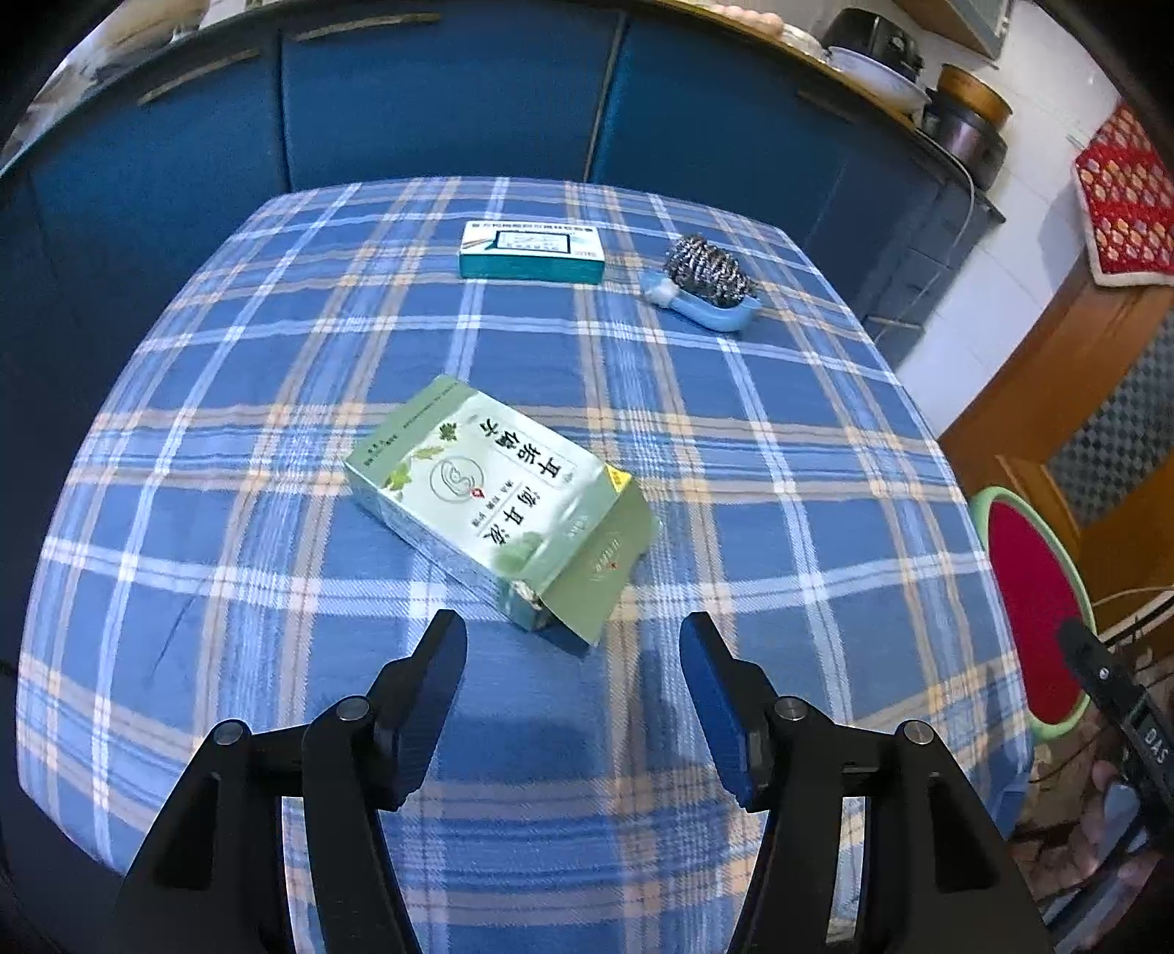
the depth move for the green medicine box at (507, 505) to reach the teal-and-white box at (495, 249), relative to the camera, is farther
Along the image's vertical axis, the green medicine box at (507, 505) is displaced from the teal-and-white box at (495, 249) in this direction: down.
